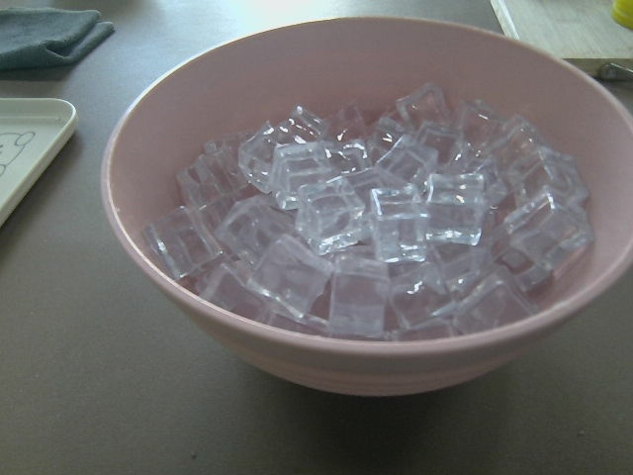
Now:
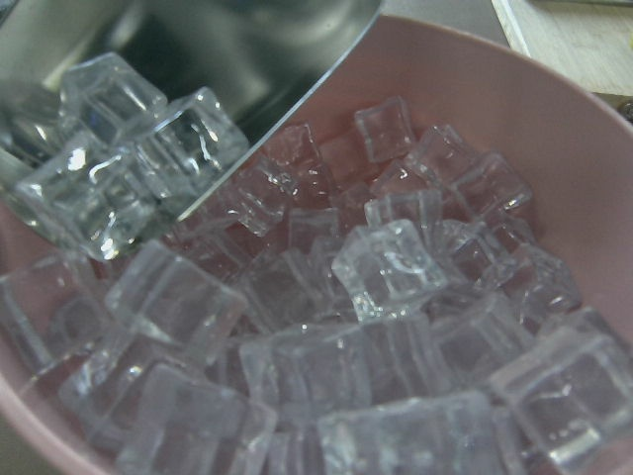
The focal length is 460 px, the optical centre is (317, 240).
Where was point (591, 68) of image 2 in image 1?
[572, 39]
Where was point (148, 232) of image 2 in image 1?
moved
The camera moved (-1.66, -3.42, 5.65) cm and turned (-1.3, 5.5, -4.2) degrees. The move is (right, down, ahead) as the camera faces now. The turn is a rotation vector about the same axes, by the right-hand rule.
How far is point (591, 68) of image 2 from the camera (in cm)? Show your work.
Match in image 1: (572, 39)
Lens distortion: small
Without the rotation = (572, 39) rotated by (1.3, -5.5, 4.2) degrees = (533, 53)
Disparity in x = 533 − 591 = -58 px
Pixels from centre = 533 − 317 = 216 px
Depth = (focal length × move right − pixels from centre × move ahead) / disparity = (460 × (-1.66) − 216 × 5.65) / (-58) = (-763.6 − 1220.4) / (-58) = -1984 / (-58) = 34.2 cm
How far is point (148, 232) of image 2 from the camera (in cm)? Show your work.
Match in image 1: it moved, so can't triangulate
Estimated depth ≈ 14.5 cm
